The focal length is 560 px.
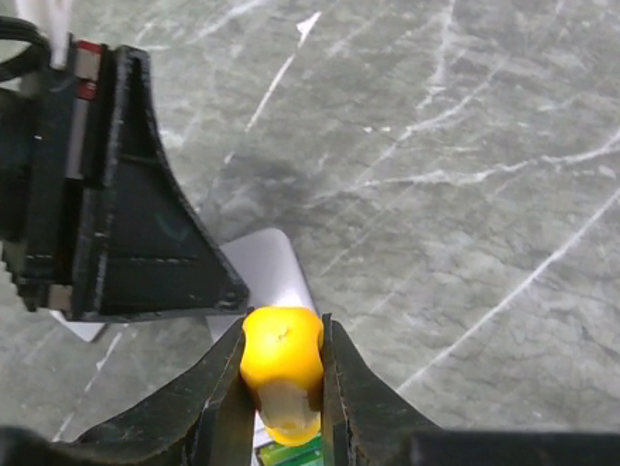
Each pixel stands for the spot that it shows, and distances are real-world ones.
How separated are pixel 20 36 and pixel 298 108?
0.612 ft

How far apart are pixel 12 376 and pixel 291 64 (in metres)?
0.250

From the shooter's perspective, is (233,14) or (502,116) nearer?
(502,116)

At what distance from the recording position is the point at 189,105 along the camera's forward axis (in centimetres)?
35.9

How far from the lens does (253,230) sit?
1.042 ft

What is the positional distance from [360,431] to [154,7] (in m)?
0.390

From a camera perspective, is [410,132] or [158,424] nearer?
[158,424]

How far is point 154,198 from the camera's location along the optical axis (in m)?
0.223

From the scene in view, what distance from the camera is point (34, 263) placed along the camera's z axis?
7.34 inches

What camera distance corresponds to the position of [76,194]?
200mm

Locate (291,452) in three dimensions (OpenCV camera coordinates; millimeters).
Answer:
(-9, 102, 253)

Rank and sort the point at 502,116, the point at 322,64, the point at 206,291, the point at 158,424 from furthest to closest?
the point at 322,64
the point at 502,116
the point at 206,291
the point at 158,424

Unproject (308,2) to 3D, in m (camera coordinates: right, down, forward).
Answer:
(-0.001, -0.154, 0.378)

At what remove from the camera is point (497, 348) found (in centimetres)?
27.1

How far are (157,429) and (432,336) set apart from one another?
0.219 metres

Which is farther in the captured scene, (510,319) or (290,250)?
(290,250)

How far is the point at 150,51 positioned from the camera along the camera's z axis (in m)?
0.382

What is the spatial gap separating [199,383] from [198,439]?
0.062 feet

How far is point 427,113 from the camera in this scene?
33.0 cm

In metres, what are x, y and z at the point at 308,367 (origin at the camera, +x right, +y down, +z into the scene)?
(0.000, 0.028, 0.116)

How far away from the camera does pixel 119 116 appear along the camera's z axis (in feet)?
0.650

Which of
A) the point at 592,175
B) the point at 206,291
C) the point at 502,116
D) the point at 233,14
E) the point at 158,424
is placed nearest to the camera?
the point at 158,424

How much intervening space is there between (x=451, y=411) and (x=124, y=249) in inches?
6.61
